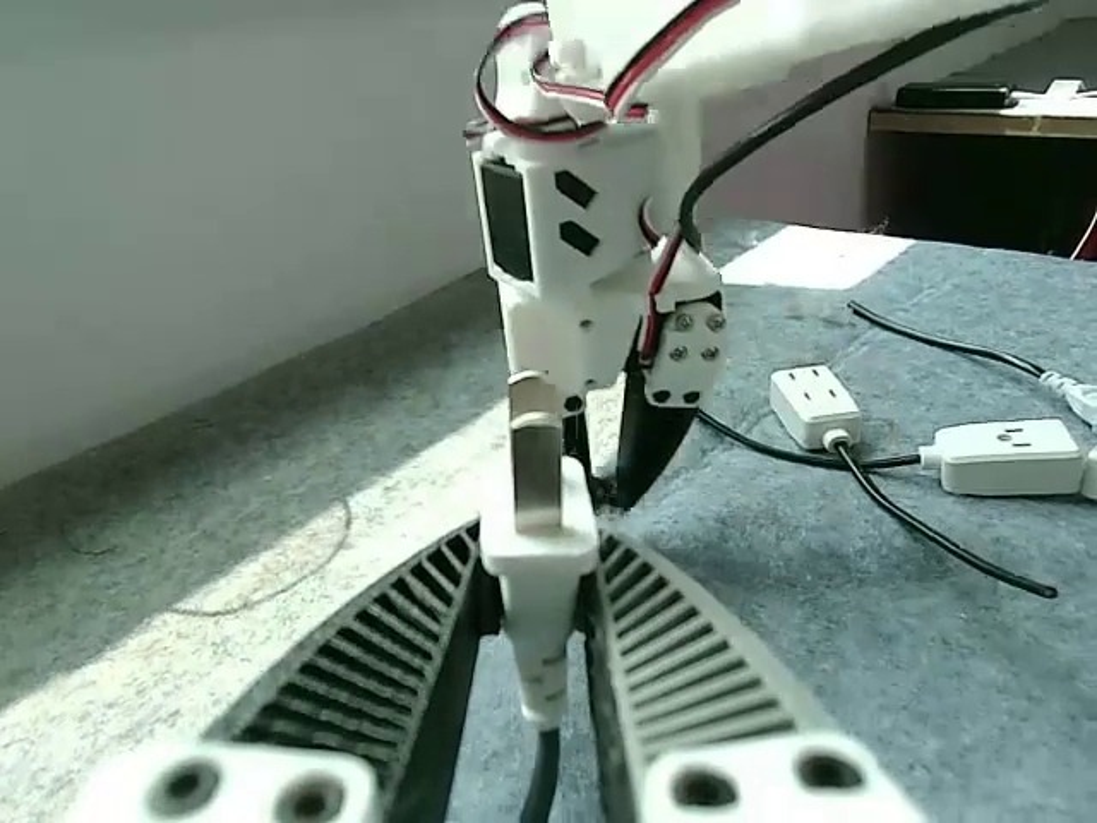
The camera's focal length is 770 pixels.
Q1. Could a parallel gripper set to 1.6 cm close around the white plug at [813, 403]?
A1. No.

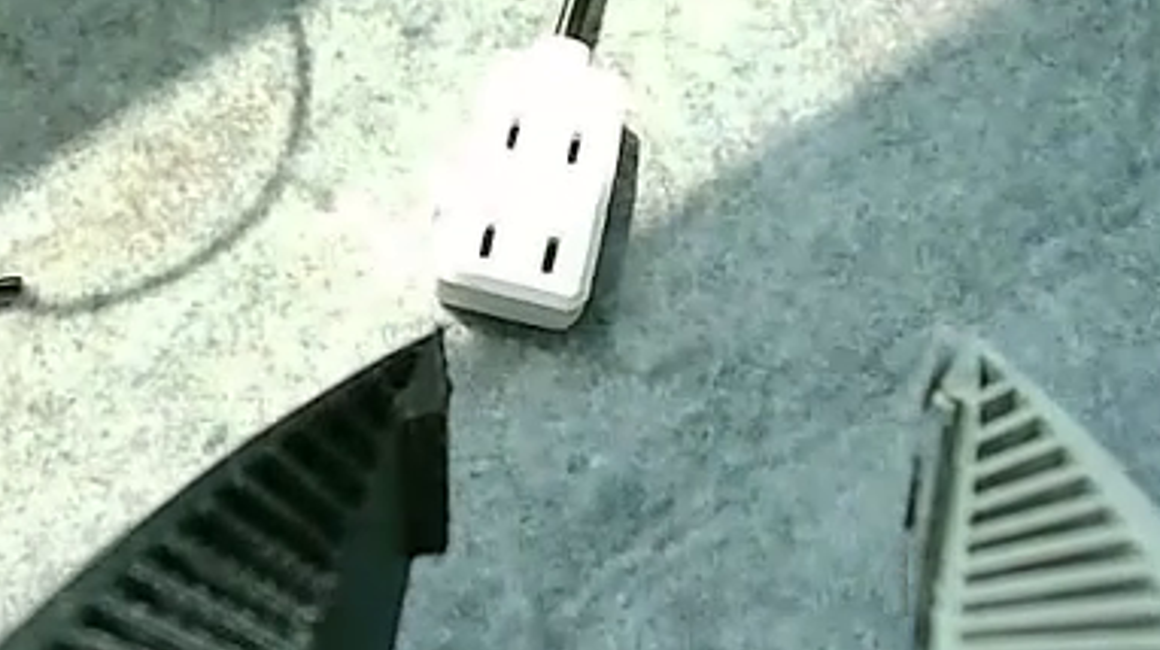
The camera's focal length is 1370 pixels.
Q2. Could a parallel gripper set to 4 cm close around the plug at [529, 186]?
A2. Yes.

